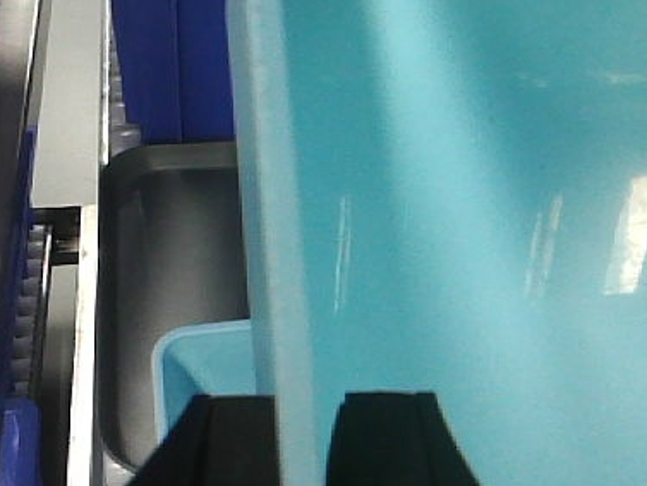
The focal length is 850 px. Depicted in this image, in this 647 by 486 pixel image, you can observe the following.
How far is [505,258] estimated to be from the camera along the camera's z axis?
0.212m

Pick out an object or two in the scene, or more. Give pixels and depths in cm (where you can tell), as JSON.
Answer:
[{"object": "small light blue lip", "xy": [205, 358]}, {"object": "light blue bin", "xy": [592, 176], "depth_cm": 21.6}, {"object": "grey tray", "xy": [170, 280], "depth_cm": 52.3}]

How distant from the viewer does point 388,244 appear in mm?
210

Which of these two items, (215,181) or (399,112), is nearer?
(399,112)

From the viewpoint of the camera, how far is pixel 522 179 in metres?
0.217

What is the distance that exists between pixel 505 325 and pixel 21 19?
0.541 meters

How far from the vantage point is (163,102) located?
1.896 feet

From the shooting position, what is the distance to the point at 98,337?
1.620ft

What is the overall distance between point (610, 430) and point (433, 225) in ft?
0.206

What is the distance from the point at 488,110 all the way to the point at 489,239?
1.33 inches

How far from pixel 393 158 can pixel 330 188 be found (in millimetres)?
18

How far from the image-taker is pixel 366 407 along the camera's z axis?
0.344ft

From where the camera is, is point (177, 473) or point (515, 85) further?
point (515, 85)

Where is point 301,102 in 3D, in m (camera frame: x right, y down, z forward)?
(-0.006, -0.037, 0.218)

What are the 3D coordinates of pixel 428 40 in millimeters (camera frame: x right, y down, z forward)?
(27, -53, 221)

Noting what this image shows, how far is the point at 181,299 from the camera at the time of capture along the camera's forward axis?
1.706 feet

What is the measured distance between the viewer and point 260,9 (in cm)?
12.1

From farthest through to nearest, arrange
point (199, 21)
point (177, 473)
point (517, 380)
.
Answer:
point (199, 21), point (517, 380), point (177, 473)
